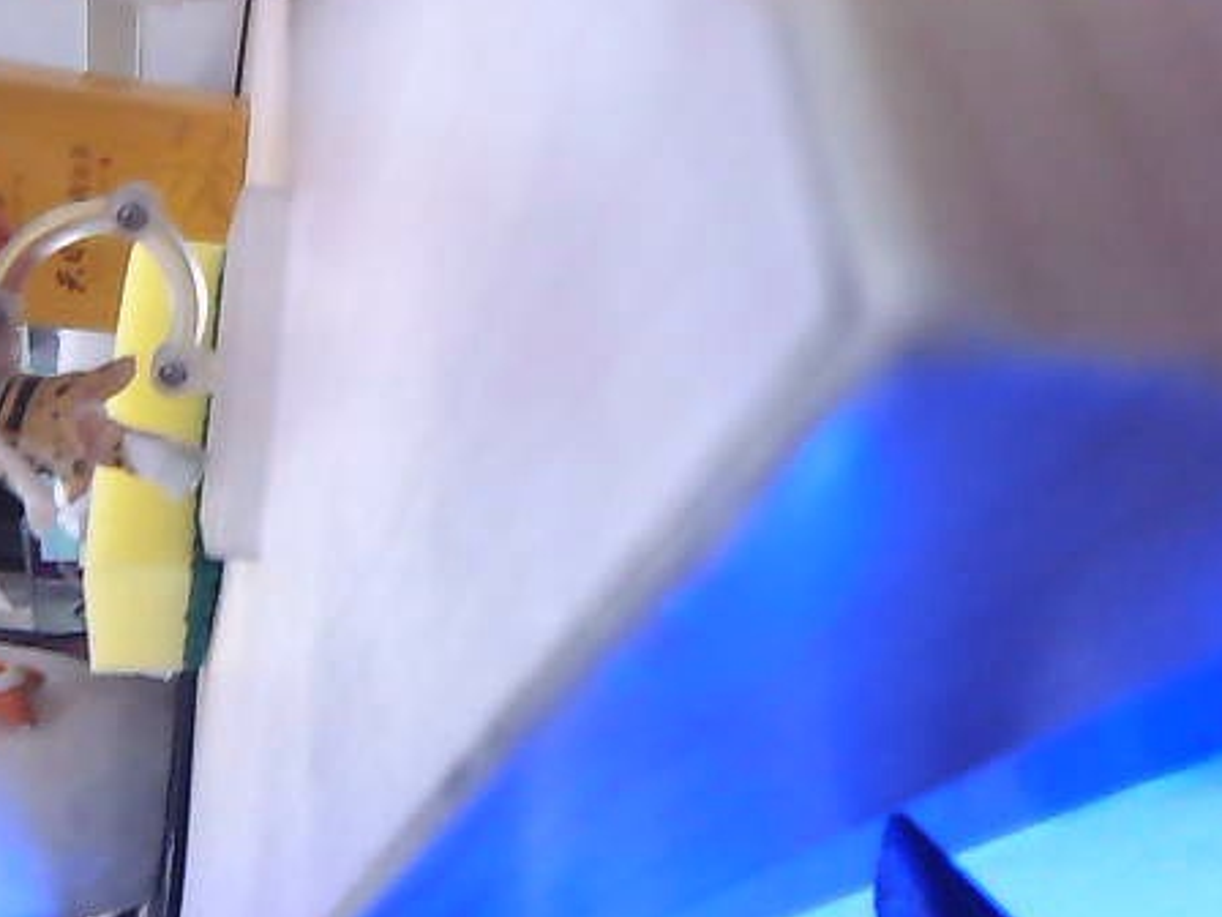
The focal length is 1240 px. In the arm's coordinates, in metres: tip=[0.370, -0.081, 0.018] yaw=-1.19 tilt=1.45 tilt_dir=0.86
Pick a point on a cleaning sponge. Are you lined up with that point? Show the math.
Cleaning sponge: at (148, 517)
Going straight down, the gripper lands at: (388, 833)
Error right in the image ~ -0.194 m
Error up in the image ~ 0.098 m
Image right, in the arm's axes = (cos(yaw), sin(yaw)) = (cos(-1.19), sin(-1.19)) = (0.372, -0.928)
Image up, in the arm's axes = (-sin(yaw), cos(yaw)) = (0.928, 0.372)
Move = error right * image right + error up * image up = -0.194 * (0.372, -0.928) + 0.098 * (0.928, 0.372) = (0.019, 0.216) m
Goal = tip + move = (0.370, -0.081) + (0.019, 0.216) = (0.389, 0.135) m
Length of the move = sqrt(0.019**2 + 0.216**2) = 0.217 m
Lined up (within 0.02 m)? 0.217 >= 0.02, so no
